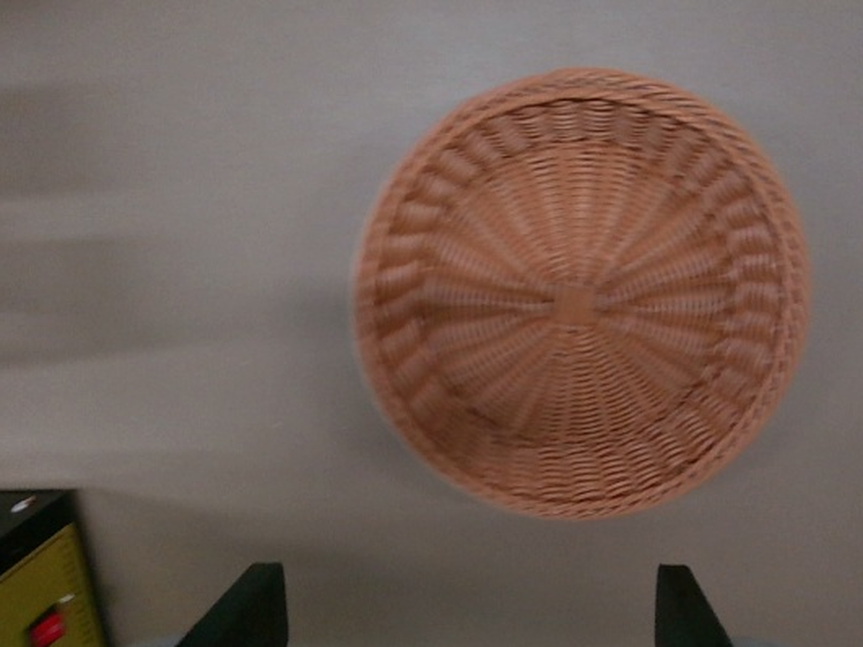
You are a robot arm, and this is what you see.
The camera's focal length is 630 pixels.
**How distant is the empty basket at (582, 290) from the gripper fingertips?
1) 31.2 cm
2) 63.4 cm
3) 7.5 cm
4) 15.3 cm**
1

